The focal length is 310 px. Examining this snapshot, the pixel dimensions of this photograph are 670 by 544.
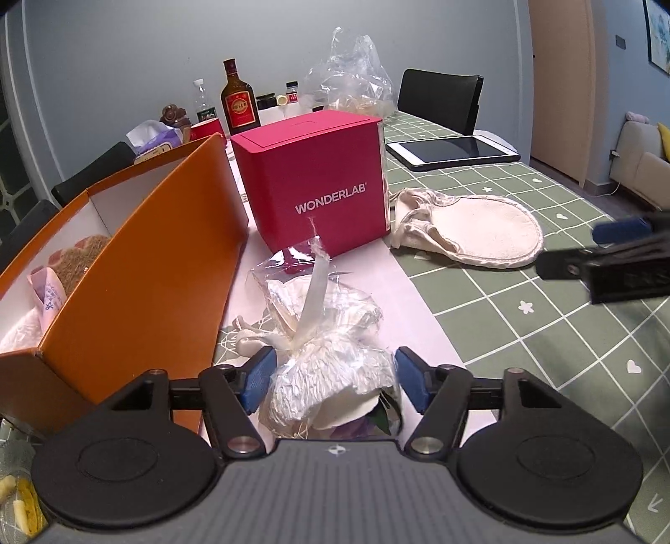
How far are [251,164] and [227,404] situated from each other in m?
0.196

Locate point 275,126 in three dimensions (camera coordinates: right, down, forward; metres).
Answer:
(-0.062, -0.155, 0.285)

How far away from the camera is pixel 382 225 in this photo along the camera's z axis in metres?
0.304

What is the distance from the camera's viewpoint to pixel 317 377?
122 millimetres

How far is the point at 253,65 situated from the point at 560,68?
7.584 ft

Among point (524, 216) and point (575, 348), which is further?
point (524, 216)

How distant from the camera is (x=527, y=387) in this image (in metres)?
0.078

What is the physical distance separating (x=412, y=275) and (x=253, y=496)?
0.233 metres

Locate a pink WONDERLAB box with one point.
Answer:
[318,188]

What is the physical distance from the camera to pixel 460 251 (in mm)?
261

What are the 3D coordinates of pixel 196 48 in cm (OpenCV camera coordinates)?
(-46.5, -76.8, 74.9)

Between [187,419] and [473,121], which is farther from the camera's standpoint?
[473,121]

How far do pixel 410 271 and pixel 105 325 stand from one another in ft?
0.751

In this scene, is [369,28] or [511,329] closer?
[511,329]

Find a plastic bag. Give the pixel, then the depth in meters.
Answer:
[352, 84], 0.649 meters

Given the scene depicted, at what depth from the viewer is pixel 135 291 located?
13.7 centimetres

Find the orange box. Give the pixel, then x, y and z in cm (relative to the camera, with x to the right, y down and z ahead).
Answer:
(147, 293), at (-10.3, 0.8, 14.7)

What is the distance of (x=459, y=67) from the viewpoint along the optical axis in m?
1.001

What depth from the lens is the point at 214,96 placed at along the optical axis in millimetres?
869

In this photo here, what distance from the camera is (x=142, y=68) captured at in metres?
0.723
